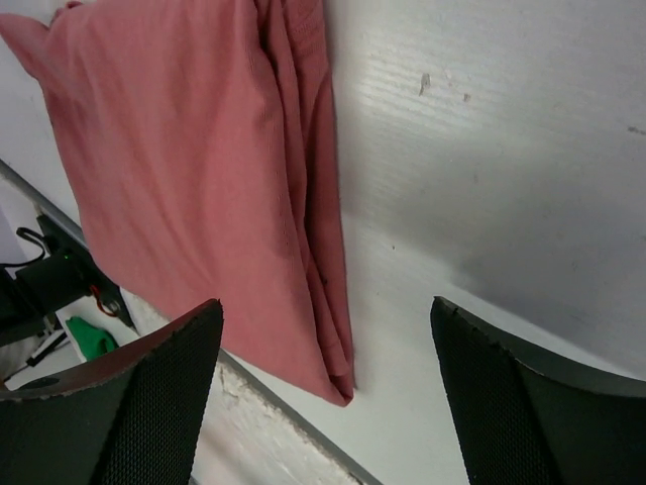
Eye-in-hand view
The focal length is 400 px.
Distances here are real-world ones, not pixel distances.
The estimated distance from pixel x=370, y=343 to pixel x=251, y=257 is 8 cm.
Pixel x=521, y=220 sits 13 cm from the camera.
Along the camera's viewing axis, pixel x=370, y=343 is 21 cm out.
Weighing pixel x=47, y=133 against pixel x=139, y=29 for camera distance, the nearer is pixel x=139, y=29.
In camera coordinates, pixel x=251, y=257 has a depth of 19 cm.
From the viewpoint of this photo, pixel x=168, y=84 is 17 cm away.
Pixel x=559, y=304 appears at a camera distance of 13 cm.
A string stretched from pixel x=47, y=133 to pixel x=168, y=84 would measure 29 cm.
